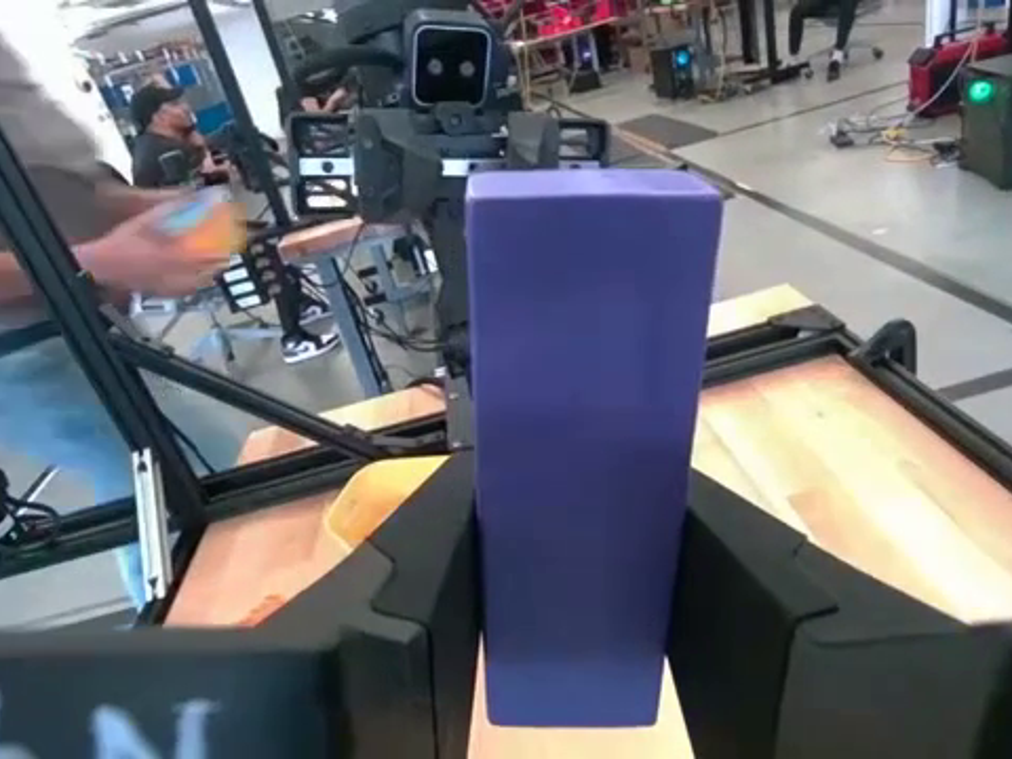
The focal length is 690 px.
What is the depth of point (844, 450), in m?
0.585
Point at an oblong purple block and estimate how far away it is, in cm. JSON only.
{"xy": [585, 401], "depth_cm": 7.4}
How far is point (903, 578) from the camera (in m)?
0.459
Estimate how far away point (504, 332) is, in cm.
7.1
